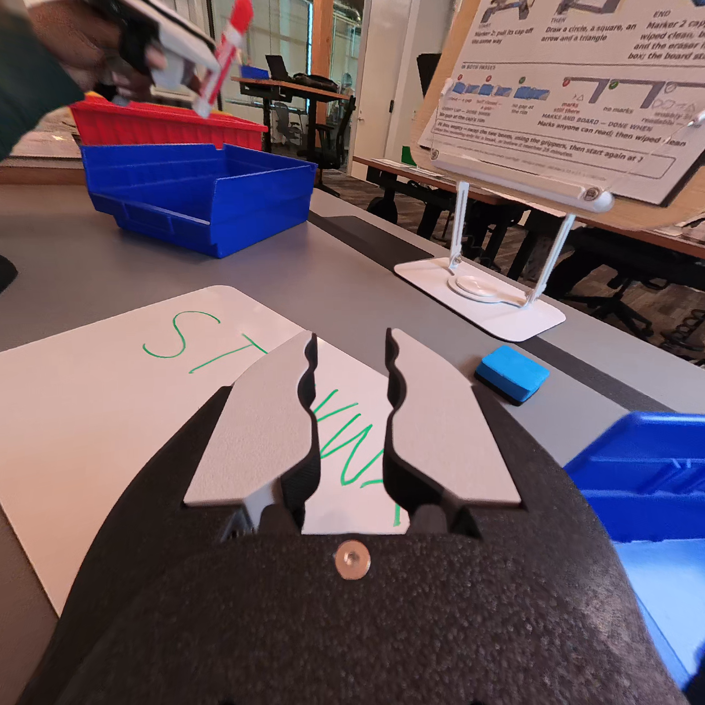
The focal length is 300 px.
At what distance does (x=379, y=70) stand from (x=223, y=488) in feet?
20.571

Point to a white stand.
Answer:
[480, 297]

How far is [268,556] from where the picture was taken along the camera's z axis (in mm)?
50

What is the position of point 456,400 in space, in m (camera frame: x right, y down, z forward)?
(0.031, 0.014, 0.088)

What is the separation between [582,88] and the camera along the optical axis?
28.1 centimetres

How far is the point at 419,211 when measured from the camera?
13.878 ft

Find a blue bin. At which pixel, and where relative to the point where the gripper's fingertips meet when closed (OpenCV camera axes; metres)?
(198, 194), offset (-0.295, -0.294, 0.423)

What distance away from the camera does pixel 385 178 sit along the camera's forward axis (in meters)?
2.160

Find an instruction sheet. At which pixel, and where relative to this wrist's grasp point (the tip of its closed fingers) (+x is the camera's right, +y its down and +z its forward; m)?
(572, 95), offset (0.213, -0.241, 0.142)

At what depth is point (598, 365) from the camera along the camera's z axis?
342mm

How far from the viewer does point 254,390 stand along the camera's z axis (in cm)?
9.2

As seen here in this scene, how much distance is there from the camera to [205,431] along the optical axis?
78 millimetres

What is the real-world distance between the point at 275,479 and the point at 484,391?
0.065 m

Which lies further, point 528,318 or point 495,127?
point 528,318

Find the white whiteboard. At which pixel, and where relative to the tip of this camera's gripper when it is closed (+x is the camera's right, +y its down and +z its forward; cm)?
(95, 400), offset (-18.1, 4.2, 6.4)

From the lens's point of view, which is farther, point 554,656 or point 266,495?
point 266,495

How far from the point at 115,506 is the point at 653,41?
45.8 cm

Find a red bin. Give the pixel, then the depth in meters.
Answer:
(160,124), 0.670 meters

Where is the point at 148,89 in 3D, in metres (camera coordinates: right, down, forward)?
(-0.246, -0.316, 0.356)

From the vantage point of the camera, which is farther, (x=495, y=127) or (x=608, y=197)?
(x=495, y=127)

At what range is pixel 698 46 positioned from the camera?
0.756 feet

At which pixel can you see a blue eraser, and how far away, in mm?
[513,373], 271 mm

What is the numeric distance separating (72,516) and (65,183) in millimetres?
729
